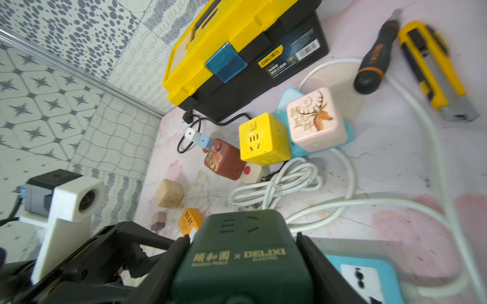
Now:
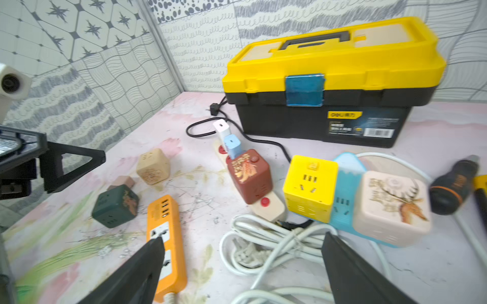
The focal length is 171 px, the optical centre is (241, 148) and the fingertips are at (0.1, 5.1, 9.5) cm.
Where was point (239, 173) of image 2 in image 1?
[212, 165]
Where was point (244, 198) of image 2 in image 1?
[231, 178]
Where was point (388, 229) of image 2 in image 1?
[318, 140]
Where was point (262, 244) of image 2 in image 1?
[256, 202]
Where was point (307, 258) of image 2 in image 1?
[289, 192]
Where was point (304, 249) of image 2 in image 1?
[282, 187]
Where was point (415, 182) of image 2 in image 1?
[319, 91]
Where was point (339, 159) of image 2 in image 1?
[282, 99]
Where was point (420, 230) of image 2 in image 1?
[330, 129]
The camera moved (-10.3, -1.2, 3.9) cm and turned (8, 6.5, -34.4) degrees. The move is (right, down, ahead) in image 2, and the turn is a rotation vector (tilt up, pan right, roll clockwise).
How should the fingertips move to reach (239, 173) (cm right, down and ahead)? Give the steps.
In image 1: (212, 165)
Lens distortion: small
Without the rotation = (212, 165) rotated by (-8, -6.5, 34.4) degrees = (180, 163)
Disparity in x = 180 - 239 = -59 px
Pixels from centre = 180 - 241 = -61 px
Depth = (focal length · move right - pixels from centre · move ahead) / disparity = (171 · (-10.3) - (-61) · 3.9) / (-59) = (-1761.3 - (-237.9)) / (-59) = -1523.4 / (-59) = 25.8 cm
Right of the camera ≈ -0.3 cm
Down from the camera ≈ 3.5 cm
From the fingertips = (right, down, depth) - fingertips = (-0.3, 3.5, 25.8) - (0.1, 5.1, 9.5) = (-0.4, -1.6, 16.3) cm
Is that point where the fingertips would close? no
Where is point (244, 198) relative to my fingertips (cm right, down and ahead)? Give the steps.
In image 1: (231, 178)
Lens distortion: small
Without the rotation = (231, 178) rotated by (-8, -6.5, 34.4) degrees = (189, 185)
Disparity in x = 189 - 244 = -55 px
Pixels from centre = 189 - 241 = -52 px
Depth = (focal length · move right - pixels from centre · move ahead) / disparity = (171 · (-10.3) - (-52) · 3.9) / (-55) = (-1761.3 - (-202.8)) / (-55) = -1558.5 / (-55) = 28.3 cm
Right of the camera ≈ 0.6 cm
Down from the camera ≈ 7.7 cm
From the fingertips = (right, down, depth) - fingertips = (0.6, 7.7, 28.3) - (0.1, 5.1, 9.5) = (0.5, 2.6, 18.8) cm
Is that point where the fingertips would close? no
